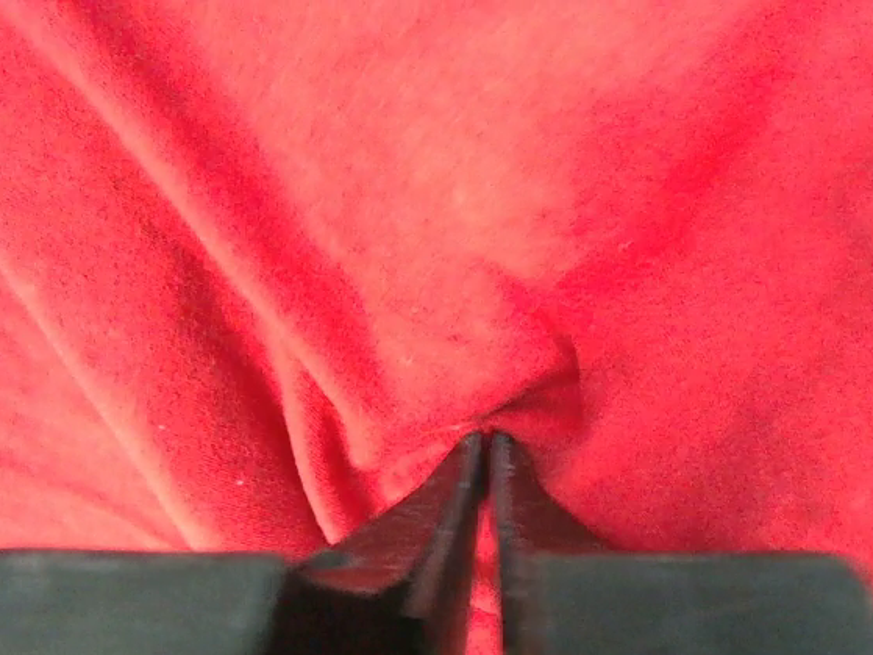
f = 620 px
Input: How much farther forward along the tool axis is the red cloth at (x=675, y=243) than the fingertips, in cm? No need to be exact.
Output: Approx. 2 centimeters
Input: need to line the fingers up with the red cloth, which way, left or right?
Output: Right
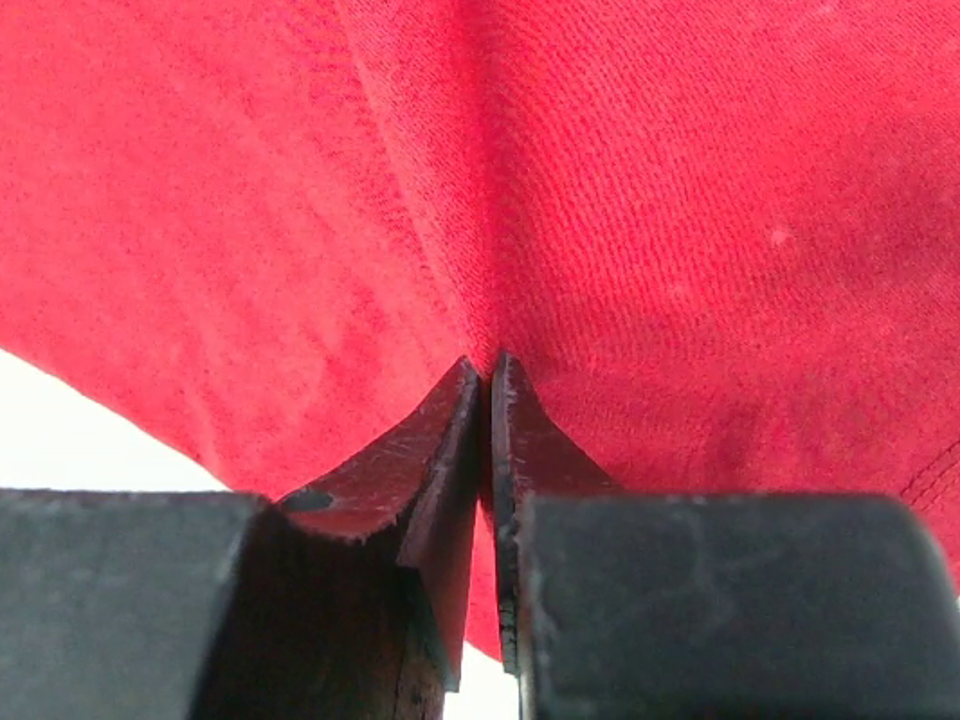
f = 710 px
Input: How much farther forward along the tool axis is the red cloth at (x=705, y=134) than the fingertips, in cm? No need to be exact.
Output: Approx. 4 centimeters
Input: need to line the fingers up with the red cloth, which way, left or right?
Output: Right
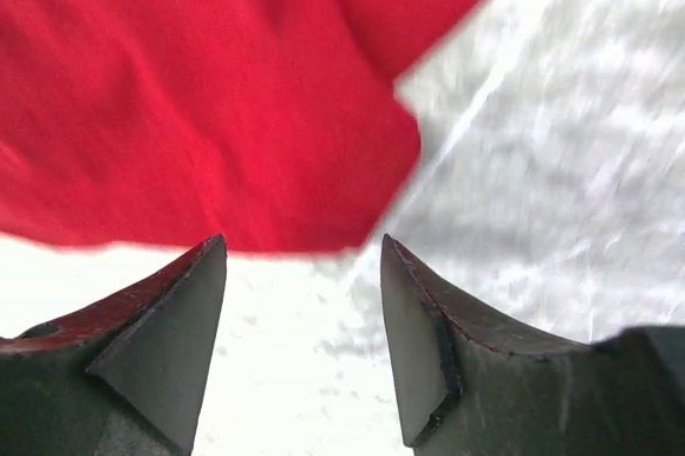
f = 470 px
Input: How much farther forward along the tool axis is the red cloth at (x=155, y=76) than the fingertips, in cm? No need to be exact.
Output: Approx. 9 centimeters
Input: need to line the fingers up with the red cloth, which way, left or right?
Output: Left
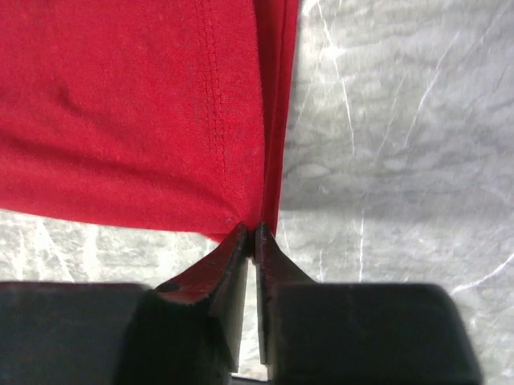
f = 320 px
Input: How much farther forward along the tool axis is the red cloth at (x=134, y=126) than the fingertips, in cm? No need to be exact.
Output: Approx. 5 centimeters
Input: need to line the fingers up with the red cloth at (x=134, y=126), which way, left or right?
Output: Left
